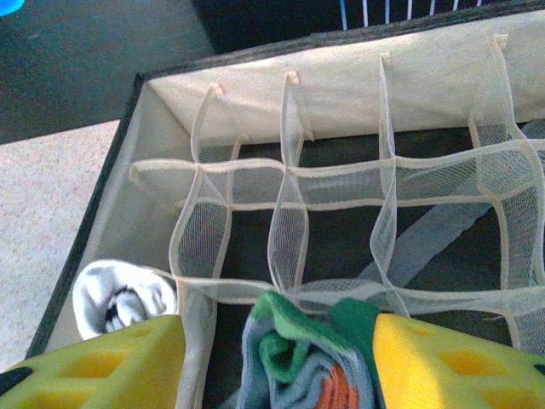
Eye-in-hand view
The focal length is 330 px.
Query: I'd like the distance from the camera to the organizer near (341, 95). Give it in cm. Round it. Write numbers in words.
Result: twenty-three centimetres
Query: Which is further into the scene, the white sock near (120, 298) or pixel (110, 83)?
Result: pixel (110, 83)
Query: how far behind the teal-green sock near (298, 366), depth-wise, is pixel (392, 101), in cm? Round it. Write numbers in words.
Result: nine centimetres
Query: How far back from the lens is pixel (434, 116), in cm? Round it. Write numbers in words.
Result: twenty-four centimetres
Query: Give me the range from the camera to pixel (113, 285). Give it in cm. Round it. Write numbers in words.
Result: nineteen centimetres
